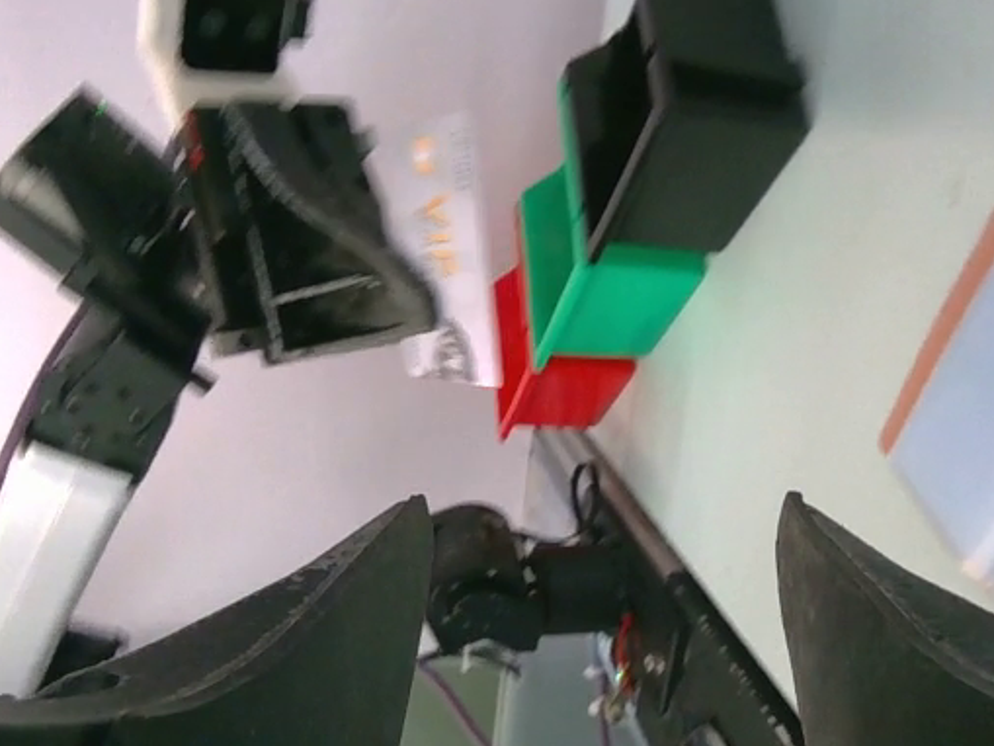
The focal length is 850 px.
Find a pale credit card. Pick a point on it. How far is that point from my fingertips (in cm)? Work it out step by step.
Where the fingertips would meet: at (601, 517), depth ≈ 14.9 cm
Pale credit card: at (422, 163), depth ≈ 28.1 cm
Forward = object depth − fingertip depth = 28.1 − 14.9 = 13.2 cm
Right of the fingertips ≈ -6.1 cm
Down from the fingertips ≈ -10.3 cm
Straight-line distance = √(forward² + right² + down²) = √(13.2² + (-6.1)² + (-10.3)²) = 17.8 cm
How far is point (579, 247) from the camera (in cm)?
46.1
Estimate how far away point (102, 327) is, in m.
0.38
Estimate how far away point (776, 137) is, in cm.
38.9
